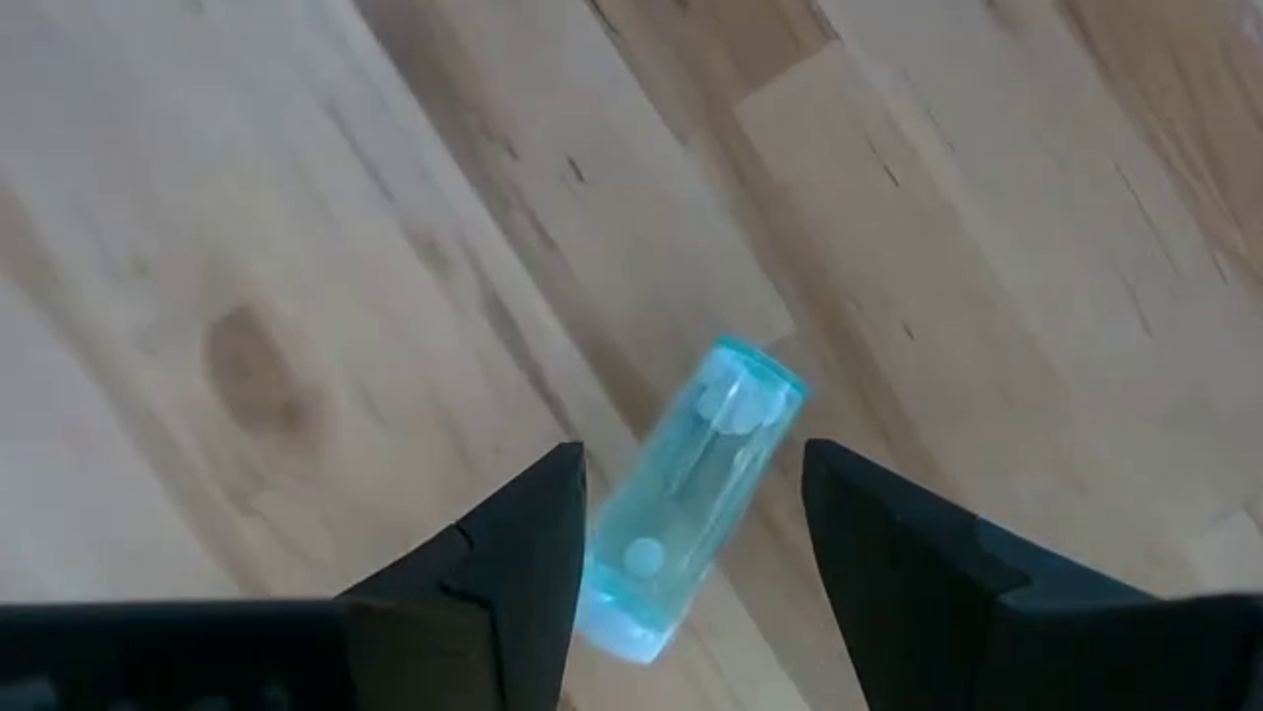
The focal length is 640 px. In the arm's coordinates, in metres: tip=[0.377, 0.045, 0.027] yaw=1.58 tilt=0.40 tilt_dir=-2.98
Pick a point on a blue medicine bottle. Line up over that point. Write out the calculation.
Blue medicine bottle: pixel (689, 508)
Where the gripper would land: (703, 452)
Error right in the picture ~ -0.002 m
Error up in the picture ~ -0.011 m
Picture right, in the arm's axes = (cos(yaw), sin(yaw)) = (cos(1.58), sin(1.58)) = (-0.009, 1.000)
Picture up, in the arm's axes = (-sin(yaw), cos(yaw)) = (-1.000, -0.009)
Move = error right * picture right + error up * picture up = -0.002 * (-0.009, 1.000) + (-0.011) * (-1.000, -0.009) = (0.011, -0.002) m
New position = tip + move = (0.377, 0.045) + (0.011, -0.002) = (0.388, 0.043) m
Distance to move = sqrt(0.011**2 + (-0.002)**2) = 0.011 m
Lined up before moving (within 0.02 m)? 0.011 < 0.02, so yes
